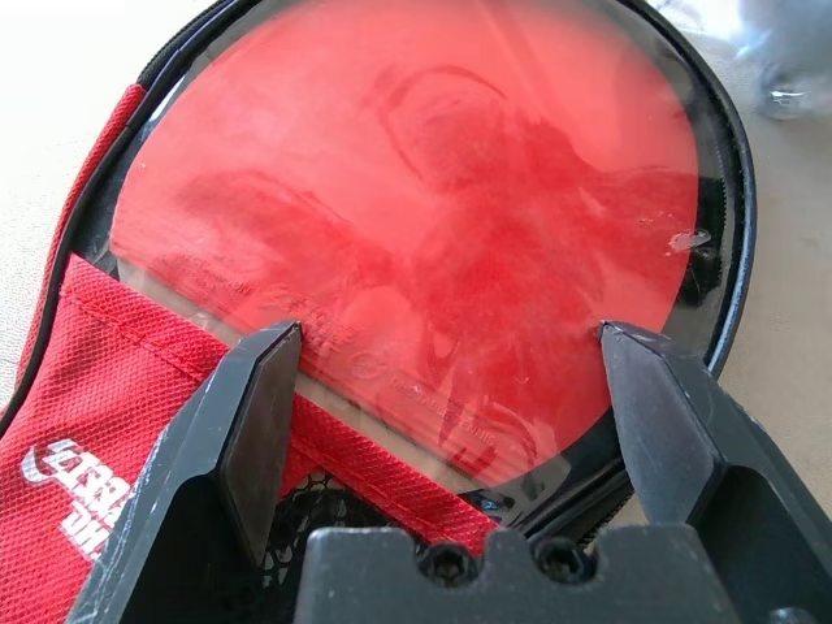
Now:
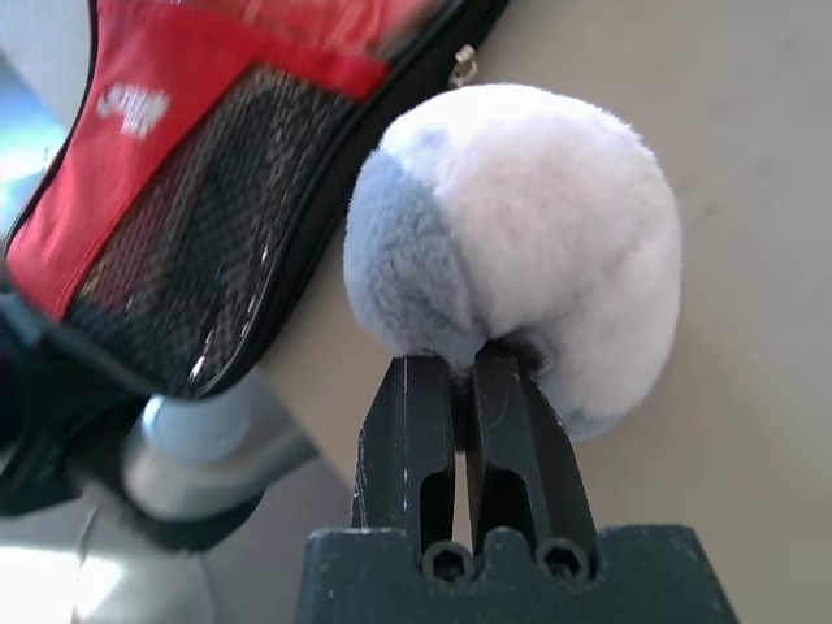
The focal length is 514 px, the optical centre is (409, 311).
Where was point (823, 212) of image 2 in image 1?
out of view
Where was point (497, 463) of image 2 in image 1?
on the gripper
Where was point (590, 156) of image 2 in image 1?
out of view
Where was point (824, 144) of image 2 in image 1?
out of view
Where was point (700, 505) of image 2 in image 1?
out of view
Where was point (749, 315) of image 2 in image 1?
out of view
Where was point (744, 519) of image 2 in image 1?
out of view
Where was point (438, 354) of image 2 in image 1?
out of view
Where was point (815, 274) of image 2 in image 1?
out of view
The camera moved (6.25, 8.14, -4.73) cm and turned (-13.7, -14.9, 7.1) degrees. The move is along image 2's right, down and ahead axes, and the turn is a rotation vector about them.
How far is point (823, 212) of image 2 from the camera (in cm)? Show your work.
Same point in image 1: out of view, so can't triangulate
Estimated depth ≈ 12.9 cm
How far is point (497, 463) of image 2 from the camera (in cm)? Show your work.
Same point in image 1: it moves with the camera, so can't triangulate
Estimated depth ≈ 8.0 cm
